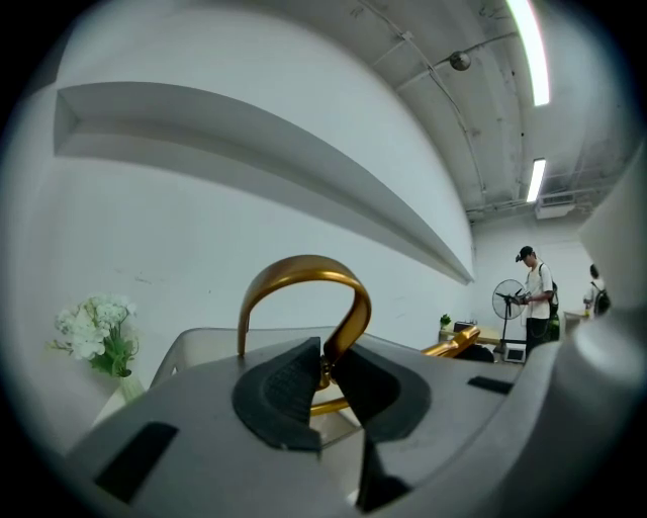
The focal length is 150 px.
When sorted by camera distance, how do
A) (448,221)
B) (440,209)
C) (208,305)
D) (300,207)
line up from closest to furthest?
1. (208,305)
2. (300,207)
3. (440,209)
4. (448,221)

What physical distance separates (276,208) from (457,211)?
7.734ft

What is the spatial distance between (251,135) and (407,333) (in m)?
1.228

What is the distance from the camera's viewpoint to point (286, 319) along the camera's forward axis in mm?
430

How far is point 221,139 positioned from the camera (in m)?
0.336

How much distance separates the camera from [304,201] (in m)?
0.499

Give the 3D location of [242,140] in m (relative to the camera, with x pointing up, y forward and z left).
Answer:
(0.352, 0.350, 0.245)

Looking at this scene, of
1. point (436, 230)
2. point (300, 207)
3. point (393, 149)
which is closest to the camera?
point (300, 207)

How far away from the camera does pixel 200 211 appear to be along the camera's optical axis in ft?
1.043

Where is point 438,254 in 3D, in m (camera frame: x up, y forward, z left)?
(0.043, 1.284, -1.102)

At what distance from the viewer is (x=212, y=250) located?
33.3 cm

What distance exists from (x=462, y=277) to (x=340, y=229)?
307.7 centimetres

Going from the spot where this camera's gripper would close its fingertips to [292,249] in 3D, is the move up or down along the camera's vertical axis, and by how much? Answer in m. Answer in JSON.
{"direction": "up", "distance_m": 0.083}

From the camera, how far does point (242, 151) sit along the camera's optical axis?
0.379 metres

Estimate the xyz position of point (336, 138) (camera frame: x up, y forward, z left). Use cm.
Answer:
(36.4, 38.7, -3.4)

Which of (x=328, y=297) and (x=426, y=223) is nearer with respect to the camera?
(x=328, y=297)

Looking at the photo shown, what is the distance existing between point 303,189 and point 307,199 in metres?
0.039

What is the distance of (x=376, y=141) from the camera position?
53.4 centimetres

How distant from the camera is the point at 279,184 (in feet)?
1.474

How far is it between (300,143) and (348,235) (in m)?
0.369

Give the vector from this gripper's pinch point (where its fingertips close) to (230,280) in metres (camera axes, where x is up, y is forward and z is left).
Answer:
(-0.003, 0.244, 0.249)

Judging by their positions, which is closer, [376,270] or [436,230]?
[376,270]

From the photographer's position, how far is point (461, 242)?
5.171 ft

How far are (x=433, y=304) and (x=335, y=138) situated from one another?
4.694 feet

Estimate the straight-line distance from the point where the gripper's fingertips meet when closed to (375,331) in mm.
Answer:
667

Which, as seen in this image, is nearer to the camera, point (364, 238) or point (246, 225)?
point (246, 225)

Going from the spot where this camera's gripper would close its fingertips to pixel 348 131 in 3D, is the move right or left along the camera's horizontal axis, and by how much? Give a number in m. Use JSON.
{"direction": "right", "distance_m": 0.072}
